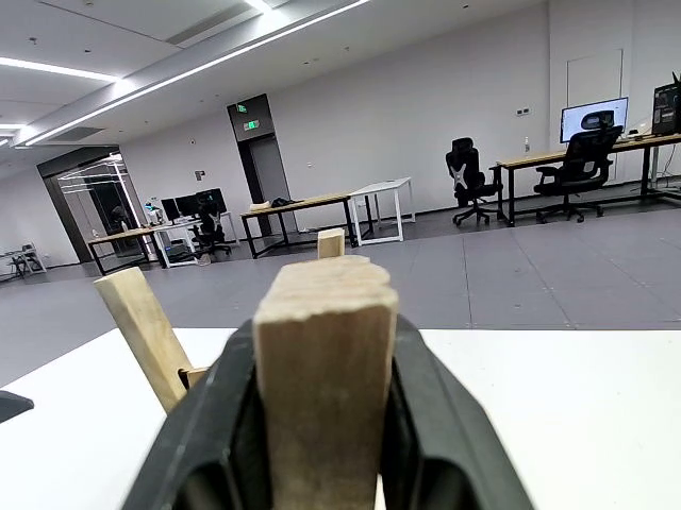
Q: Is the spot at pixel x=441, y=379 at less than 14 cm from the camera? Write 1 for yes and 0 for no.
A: 1
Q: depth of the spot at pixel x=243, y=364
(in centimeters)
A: 6.7 cm.
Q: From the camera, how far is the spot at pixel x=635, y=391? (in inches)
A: 11.6 in.
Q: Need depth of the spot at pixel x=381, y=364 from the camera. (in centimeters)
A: 6.0 cm.
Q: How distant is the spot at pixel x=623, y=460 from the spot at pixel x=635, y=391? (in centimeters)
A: 8.3 cm.
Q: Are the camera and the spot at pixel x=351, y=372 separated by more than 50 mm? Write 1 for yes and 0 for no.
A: 1
